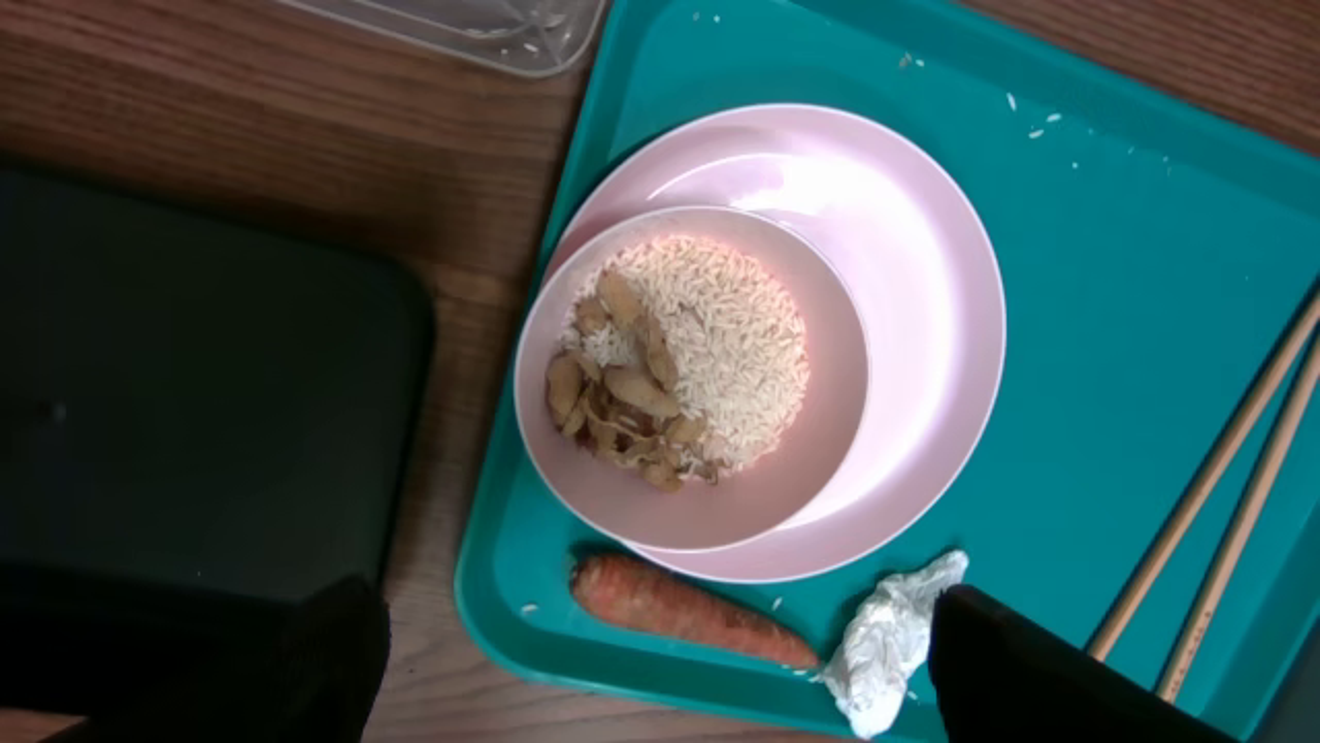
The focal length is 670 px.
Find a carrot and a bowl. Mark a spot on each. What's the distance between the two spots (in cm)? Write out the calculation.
Carrot: at (630, 595), depth ~ 26.6 cm
Bowl: at (708, 517), depth ~ 25.1 cm
Offset in the image plane ~ 4.6 cm
Depth offset = 26.6 - 25.1 = 1.5 cm
Straight-line distance = sqrt(offset in the image plane**2 + depth offset**2) = sqrt(4.6**2 + 1.5**2) = 4.8 cm
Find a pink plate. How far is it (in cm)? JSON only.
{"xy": [799, 164], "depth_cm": 25.4}
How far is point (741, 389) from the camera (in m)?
0.252
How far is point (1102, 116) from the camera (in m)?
0.269
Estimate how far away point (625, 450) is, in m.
0.247
